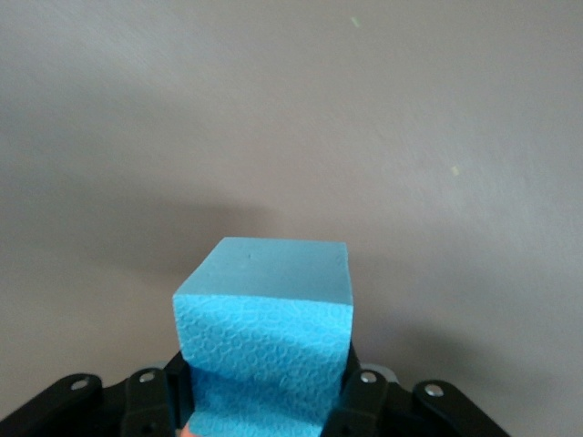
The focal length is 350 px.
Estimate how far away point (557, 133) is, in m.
0.245
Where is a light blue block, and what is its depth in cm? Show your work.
Position in the image: (264, 309)
Edge pixels: (178, 337), (350, 337)
Size in the image = 350 - 178 = 172 px
Physical size ~ 5.8 cm
Distance = focal length * physical size / size in the image = 350 * 5.8 / 172 = 11.8 cm
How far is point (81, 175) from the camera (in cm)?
24.0
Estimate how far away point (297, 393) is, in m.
0.123
